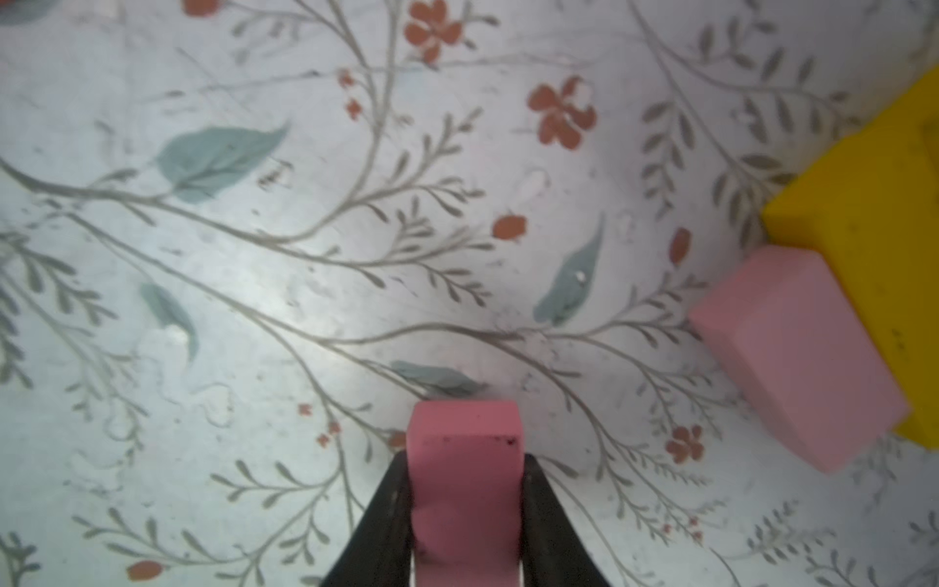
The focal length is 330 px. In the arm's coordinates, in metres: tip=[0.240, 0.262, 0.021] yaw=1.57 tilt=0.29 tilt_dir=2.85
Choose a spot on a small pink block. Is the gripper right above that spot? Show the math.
Small pink block: pixel (464, 437)
Spot straight below the gripper: (467, 475)
Error right in the image: about -0.002 m
Error up in the image: about 0.021 m
Image right, in the arm's axes = (cos(yaw), sin(yaw)) = (cos(1.57), sin(1.57)) = (0.001, 1.000)
Image up, in the arm's axes = (-sin(yaw), cos(yaw)) = (-1.000, 0.001)
Move = error right * image right + error up * image up = -0.002 * (0.001, 1.000) + 0.021 * (-1.000, 0.001) = (-0.021, -0.002) m
Goal = tip + move = (0.240, 0.262) + (-0.021, -0.002) = (0.219, 0.260) m
Length of the move = sqrt((-0.021)^2 + (-0.002)^2) = 0.021 m
Lined up (within 0.02 m)? 0.021 >= 0.02, so no
